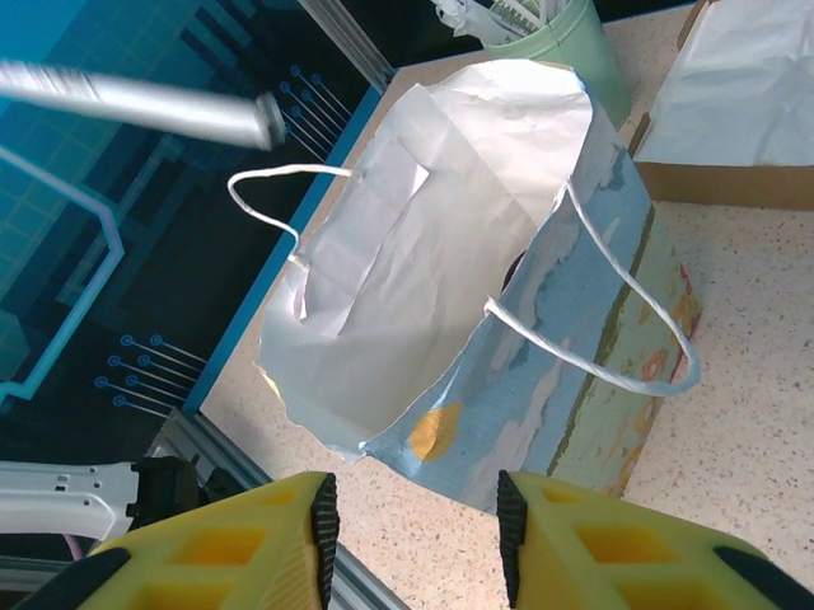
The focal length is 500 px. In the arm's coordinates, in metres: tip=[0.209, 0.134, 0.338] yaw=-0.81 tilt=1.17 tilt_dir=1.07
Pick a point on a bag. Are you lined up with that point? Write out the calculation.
Bag: at (496, 164)
Going straight down, the gripper lands at: (715, 606)
Error right in the picture ≈ -0.029 m
Error up in the picture ≈ 0.265 m
Picture right, in the arm's axes = (cos(yaw), sin(yaw)) = (cos(-0.81), sin(-0.81)) = (0.689, -0.724)
Picture up, in the arm's axes = (-sin(yaw), cos(yaw)) = (0.724, 0.689)
Move = error right × picture right + error up × picture up = -0.029 × (0.689, -0.724) + 0.265 × (0.724, 0.689) = (0.172, 0.204) m
Goal = tip + move = (0.209, 0.134) + (0.172, 0.204) = (0.381, 0.338) m
Length of the move = √(0.172² + 0.204²) = 0.267 m
Lined up (within 0.02 m)? 0.267 ≥ 0.02, so no
